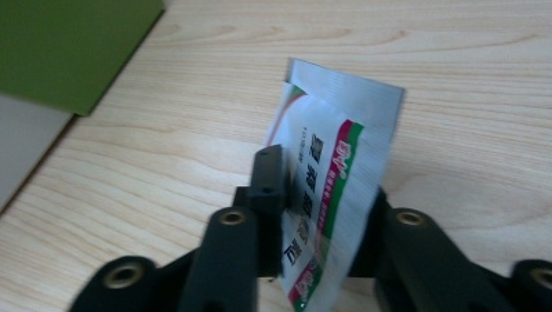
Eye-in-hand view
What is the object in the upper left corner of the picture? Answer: It is a flat-sided, box-like object with a green surface and a pale grey side.
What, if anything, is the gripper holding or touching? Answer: A small printed sachet
Which has the larger distance to the camera, the spot at column 72, row 291 or the small sachet near column 327, row 193? Answer: the spot at column 72, row 291
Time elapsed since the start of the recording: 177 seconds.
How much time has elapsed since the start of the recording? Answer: 177 seconds
Tell me how much more distant the spot at column 76, row 133 is than the spot at column 3, row 55. Answer: about 4.5 centimetres
Estimate depth: the spot at column 483, row 245. Answer: about 11.4 centimetres
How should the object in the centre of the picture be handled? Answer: It should be held gently, with light pressure, so that its thin packaging does not tear or burst.
